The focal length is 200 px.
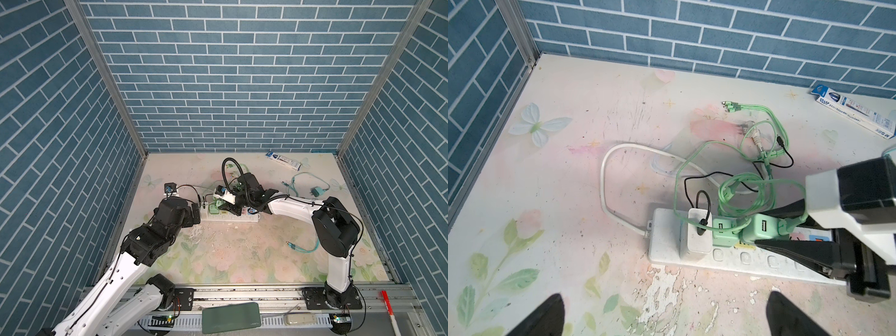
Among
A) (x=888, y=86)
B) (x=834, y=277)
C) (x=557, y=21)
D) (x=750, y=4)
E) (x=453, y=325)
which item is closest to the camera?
(x=834, y=277)

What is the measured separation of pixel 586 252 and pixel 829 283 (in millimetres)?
374

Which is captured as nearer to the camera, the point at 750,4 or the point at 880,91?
the point at 750,4

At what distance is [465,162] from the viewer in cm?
38.8

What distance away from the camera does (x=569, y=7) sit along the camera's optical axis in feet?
1.601

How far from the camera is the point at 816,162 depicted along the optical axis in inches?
18.17

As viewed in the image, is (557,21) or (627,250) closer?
(627,250)

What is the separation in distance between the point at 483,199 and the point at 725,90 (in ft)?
1.815

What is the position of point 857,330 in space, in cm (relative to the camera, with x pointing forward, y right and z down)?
(30.5, 27.9, 22.8)

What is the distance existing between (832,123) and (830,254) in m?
0.462

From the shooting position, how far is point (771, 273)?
11.80 inches

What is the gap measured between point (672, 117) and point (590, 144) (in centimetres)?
18.5

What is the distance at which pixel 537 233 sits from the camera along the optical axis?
31.5cm

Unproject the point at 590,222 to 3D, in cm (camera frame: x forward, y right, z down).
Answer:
(33.5, -13.9, 8.6)

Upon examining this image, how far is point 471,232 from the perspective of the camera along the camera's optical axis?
303 millimetres

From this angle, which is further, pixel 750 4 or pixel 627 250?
pixel 750 4

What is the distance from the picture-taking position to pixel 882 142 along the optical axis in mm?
519

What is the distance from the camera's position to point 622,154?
409mm

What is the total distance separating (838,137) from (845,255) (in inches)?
17.12

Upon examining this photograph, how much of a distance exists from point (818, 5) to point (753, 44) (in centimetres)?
13.3

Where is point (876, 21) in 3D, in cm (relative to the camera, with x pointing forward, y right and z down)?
(49.2, 44.2, -29.6)

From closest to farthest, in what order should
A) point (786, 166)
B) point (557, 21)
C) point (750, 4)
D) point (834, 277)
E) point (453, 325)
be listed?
point (834, 277) → point (453, 325) → point (786, 166) → point (750, 4) → point (557, 21)

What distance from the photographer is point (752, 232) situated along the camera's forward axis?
0.235 m
